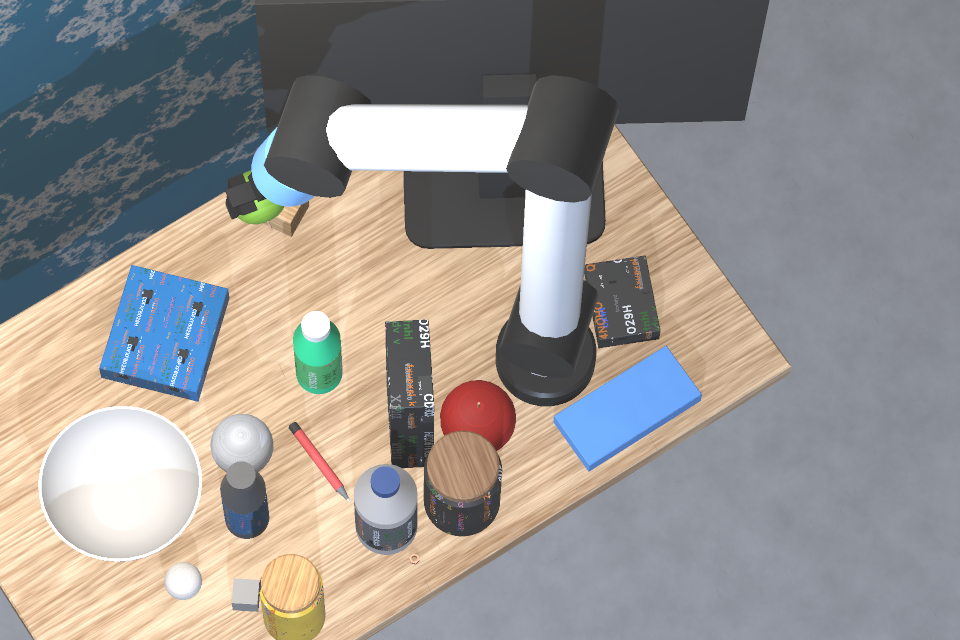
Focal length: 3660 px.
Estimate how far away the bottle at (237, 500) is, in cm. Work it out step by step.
Real span: about 4.6 cm
Opposite edges: (222, 503), (266, 496)
Apparent span = sqrt((266 - 222)^2 + (503 - 496)^2) = 45 px
Depth = focal length * real span / apparent span = 3660 * 4.6 / 45 = 374.1 cm
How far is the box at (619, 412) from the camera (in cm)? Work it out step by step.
Real span: about 14.8 cm
Opposite edges: (570, 444), (684, 372)
Apparent span = sqrt((684 - 570)^2 + (444 - 372)^2) = 135 px
Depth = focal length * real span / apparent span = 3660 * 14.8 / 135 = 401.2 cm
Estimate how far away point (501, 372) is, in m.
3.918
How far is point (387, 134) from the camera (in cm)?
345.4
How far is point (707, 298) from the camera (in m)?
3.984
